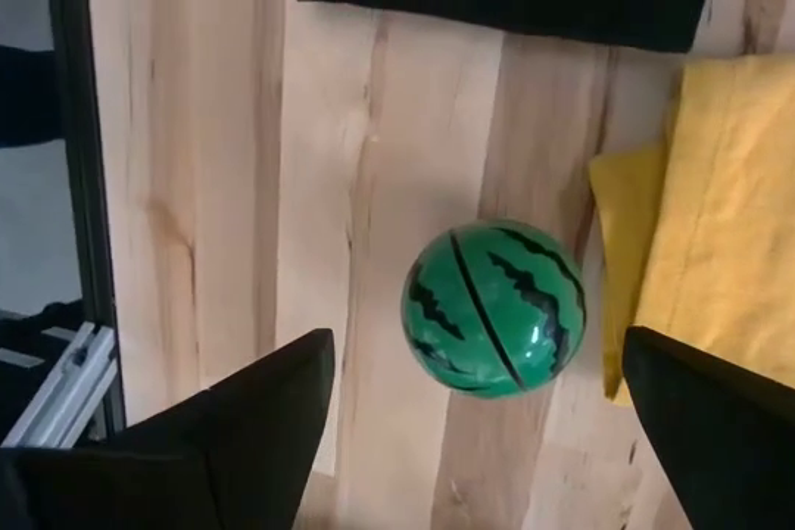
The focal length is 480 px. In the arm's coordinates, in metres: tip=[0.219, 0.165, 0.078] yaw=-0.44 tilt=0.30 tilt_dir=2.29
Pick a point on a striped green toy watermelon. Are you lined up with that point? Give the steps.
Striped green toy watermelon: at (493, 314)
Spot straight below the gripper: (505, 307)
Error right in the picture ≈ -0.004 m
Error up in the picture ≈ -0.002 m
Picture right, in the arm's axes = (cos(yaw), sin(yaw)) = (cos(-0.44), sin(-0.44)) = (0.905, -0.426)
Picture up, in the arm's axes = (-sin(yaw), cos(yaw)) = (0.426, 0.905)
Move = error right × picture right + error up × picture up = -0.004 × (0.905, -0.426) + (-0.002) × (0.426, 0.905) = (-0.004, 0.000) m
New position = tip + move = (0.219, 0.165) + (-0.004, 0.000) = (0.215, 0.165) m
Length of the move = √((-0.004)² + 0.000²) = 0.004 m
Lined up (within 0.02 m)? 0.004 < 0.02, so yes
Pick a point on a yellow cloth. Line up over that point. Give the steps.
Yellow cloth: at (772, 286)
Spot straight below the gripper: (505, 307)
Error right in the picture ≈ 0.085 m
Error up in the picture ≈ -0.001 m
Picture right, in the arm's axes = (cos(yaw), sin(yaw)) = (cos(-0.44), sin(-0.44)) = (0.905, -0.426)
Picture up, in the arm's axes = (-sin(yaw), cos(yaw)) = (0.426, 0.905)
Move = error right × picture right + error up × picture up = 0.085 × (0.905, -0.426) + (-0.001) × (0.426, 0.905) = (0.076, -0.037) m
New position = tip + move = (0.219, 0.165) + (0.076, -0.037) = (0.295, 0.128) m
Length of the move = √(0.076² + (-0.037)²) = 0.085 m
Lined up already (within 0.02 m)? 0.085 ≥ 0.02, so no
